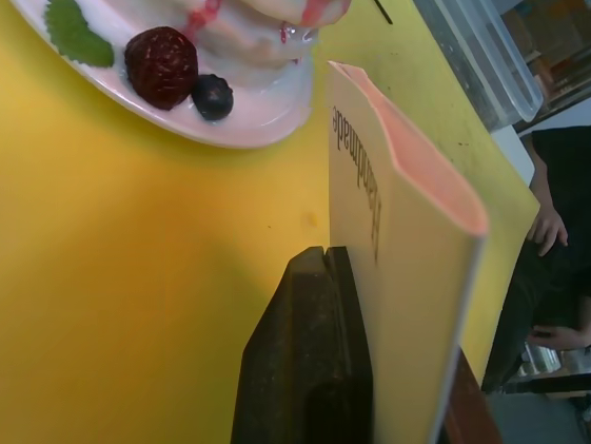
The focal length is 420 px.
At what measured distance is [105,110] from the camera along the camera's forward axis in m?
0.121

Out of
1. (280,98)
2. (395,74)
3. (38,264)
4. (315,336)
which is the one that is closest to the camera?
(315,336)

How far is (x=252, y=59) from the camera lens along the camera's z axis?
5.14 inches

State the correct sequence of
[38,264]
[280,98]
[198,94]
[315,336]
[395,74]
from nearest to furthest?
[315,336], [38,264], [198,94], [280,98], [395,74]

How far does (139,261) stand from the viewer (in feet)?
0.353

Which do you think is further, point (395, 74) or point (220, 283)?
point (395, 74)

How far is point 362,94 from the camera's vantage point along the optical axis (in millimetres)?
70

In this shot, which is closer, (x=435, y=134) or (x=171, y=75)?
(x=171, y=75)

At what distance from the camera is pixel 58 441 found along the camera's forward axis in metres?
0.085

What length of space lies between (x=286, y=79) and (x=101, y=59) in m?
0.075

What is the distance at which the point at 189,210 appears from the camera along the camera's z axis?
0.125 m

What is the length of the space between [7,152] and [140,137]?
35 millimetres

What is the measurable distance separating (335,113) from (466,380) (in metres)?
0.056

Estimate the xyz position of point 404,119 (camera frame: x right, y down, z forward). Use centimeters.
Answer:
(1.6, -1.5, 6.3)

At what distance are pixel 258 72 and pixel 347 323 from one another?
10.3 cm

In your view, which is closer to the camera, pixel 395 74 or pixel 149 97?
pixel 149 97

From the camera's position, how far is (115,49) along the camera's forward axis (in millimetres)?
107

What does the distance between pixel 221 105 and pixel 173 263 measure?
4.8cm

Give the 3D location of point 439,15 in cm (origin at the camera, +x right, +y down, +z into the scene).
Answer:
(13.7, -19.6, 39.2)

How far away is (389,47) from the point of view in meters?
0.302

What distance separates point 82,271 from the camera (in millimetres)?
99

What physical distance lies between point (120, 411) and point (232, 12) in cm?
10.4

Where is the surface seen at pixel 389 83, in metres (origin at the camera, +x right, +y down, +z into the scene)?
(0.063, -0.093, 0.279)
